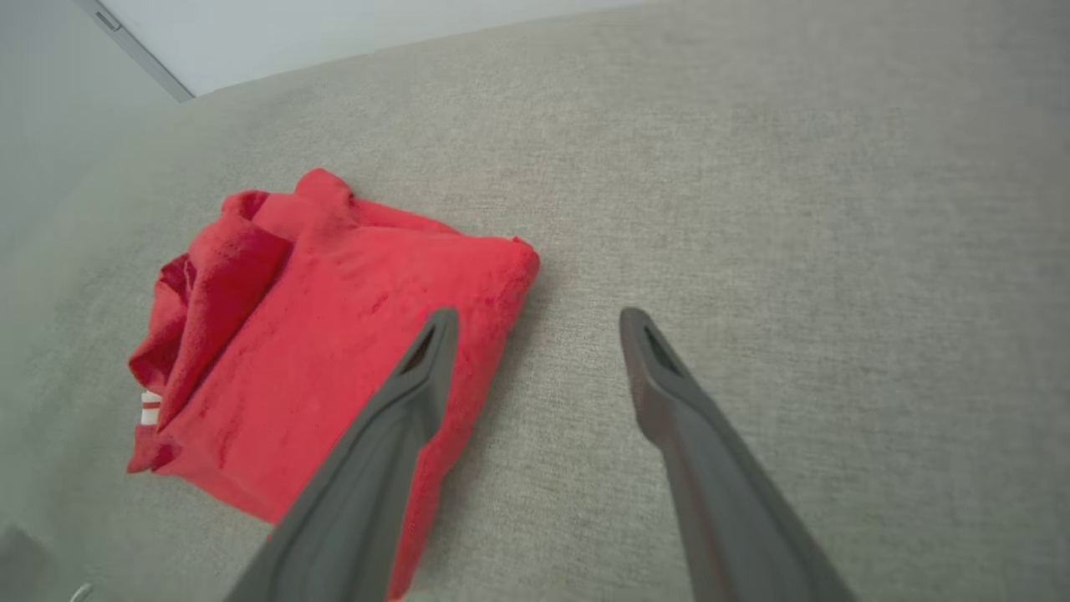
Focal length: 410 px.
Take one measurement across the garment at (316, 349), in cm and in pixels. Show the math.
Physical size: about 16.6 cm
Edge pixels: (250, 512), (376, 204)
Apparent size = sqrt((376 - 250)^2 + (512 - 204)^2) = 333 px
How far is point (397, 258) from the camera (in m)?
0.177
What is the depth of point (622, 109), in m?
0.248
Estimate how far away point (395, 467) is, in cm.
7.0
